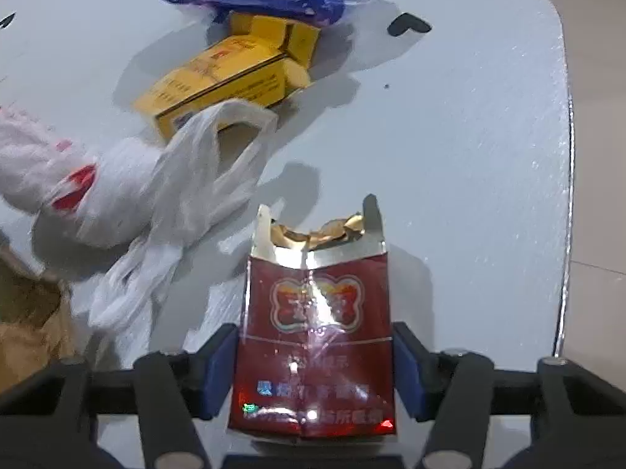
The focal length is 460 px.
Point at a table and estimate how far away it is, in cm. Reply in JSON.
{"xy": [480, 114], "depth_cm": 22.6}
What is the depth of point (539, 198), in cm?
19.7
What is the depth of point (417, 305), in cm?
18.0
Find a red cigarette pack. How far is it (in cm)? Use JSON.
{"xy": [317, 316], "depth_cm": 14.0}
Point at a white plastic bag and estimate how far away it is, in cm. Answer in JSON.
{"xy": [104, 181], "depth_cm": 18.4}
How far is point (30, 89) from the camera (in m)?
0.298
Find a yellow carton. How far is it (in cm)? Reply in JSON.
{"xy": [221, 83], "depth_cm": 20.9}
